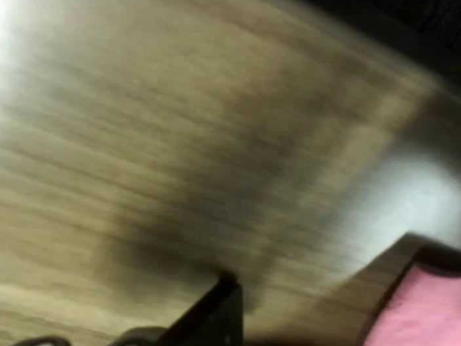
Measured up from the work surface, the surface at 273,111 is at 0.0 centimetres.
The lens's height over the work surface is 9.4 centimetres.
